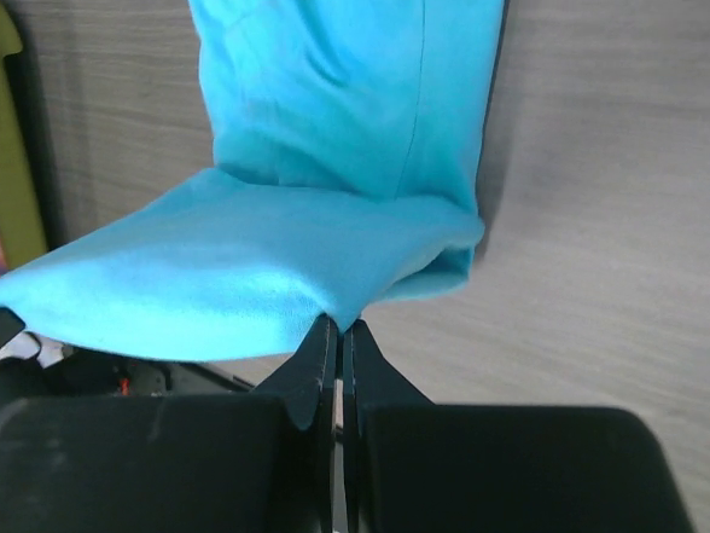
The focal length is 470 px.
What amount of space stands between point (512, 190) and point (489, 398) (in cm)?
14.4

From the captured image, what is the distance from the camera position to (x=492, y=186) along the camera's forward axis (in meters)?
0.28

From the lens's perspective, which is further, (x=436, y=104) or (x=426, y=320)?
(x=426, y=320)

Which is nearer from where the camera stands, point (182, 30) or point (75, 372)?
point (182, 30)

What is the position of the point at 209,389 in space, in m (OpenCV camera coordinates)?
(-0.149, 0.126, 0.480)

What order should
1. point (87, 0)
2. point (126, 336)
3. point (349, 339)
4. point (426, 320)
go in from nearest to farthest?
point (349, 339) → point (126, 336) → point (426, 320) → point (87, 0)

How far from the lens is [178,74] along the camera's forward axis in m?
0.37

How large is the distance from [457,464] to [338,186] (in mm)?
283

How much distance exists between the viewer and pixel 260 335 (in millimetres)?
163

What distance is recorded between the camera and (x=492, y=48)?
0.25 m

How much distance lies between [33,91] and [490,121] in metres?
0.46

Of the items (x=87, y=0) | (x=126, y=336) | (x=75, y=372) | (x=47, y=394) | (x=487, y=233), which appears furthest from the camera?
(x=75, y=372)

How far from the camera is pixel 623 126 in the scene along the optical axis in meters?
0.24

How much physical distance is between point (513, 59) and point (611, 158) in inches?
2.87

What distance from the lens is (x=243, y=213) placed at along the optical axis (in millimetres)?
239

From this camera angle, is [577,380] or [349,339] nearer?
[349,339]

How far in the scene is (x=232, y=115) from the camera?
1.080 feet

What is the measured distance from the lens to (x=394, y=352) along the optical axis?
0.35m

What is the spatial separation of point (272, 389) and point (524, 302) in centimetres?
23.8

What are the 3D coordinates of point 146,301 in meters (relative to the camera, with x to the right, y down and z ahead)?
(-0.081, 0.014, 0.183)

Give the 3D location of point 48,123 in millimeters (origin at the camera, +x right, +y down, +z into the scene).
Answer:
(-310, -144, 472)

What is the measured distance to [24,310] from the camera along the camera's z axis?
0.734 feet

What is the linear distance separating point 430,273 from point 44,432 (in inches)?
10.04
